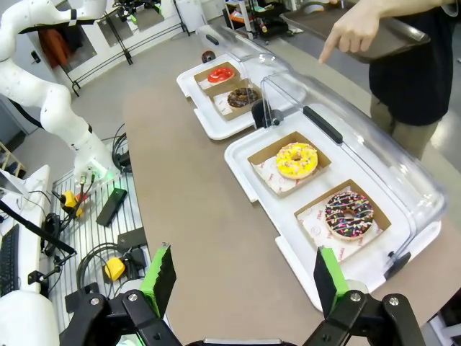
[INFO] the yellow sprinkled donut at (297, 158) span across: 3.6 inches
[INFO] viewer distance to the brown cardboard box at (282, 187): 22.0 inches
